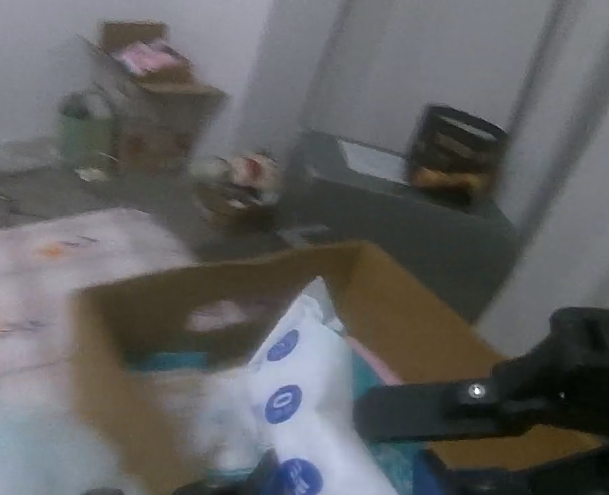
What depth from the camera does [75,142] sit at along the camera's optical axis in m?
1.615

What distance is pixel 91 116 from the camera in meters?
1.620

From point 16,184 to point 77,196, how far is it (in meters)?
0.233

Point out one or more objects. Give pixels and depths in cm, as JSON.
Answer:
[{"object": "open cardboard box", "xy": [403, 298], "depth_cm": 46.7}, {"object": "pale patterned cloth", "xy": [1, 312], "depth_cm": 43.5}, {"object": "grey cabinet", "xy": [403, 215], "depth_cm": 115.8}]

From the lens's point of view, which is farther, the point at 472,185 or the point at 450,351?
the point at 472,185

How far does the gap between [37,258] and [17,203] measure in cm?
111.8

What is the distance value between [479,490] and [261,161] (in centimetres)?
167.8

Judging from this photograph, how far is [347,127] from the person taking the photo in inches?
65.77

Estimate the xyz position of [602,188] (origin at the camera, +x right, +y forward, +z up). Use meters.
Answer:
(0.703, 1.095, 0.169)

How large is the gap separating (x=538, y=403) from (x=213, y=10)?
1792 millimetres

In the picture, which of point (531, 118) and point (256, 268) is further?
point (531, 118)

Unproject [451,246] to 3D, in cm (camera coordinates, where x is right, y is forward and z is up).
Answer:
(34.9, 120.9, 0.8)

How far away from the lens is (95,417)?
11.71 inches

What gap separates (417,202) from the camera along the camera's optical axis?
1.151 metres

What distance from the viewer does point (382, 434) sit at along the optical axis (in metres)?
0.149

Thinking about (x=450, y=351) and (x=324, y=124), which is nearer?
(x=450, y=351)

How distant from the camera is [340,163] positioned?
1232 mm

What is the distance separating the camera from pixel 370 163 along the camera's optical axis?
1.296m
